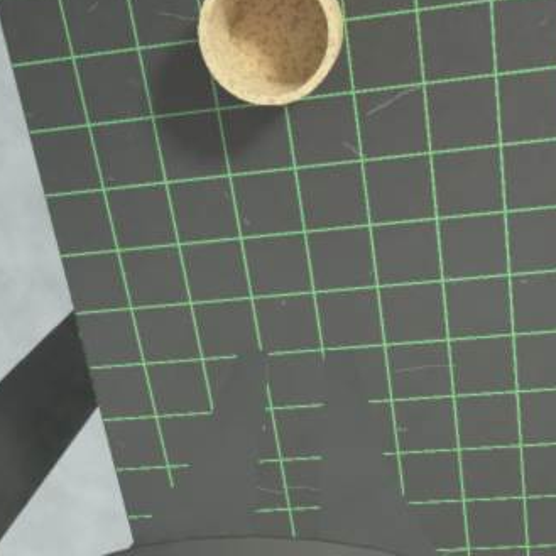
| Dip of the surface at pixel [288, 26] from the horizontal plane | 0° |
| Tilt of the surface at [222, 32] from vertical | 2° |
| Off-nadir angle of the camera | 24° |
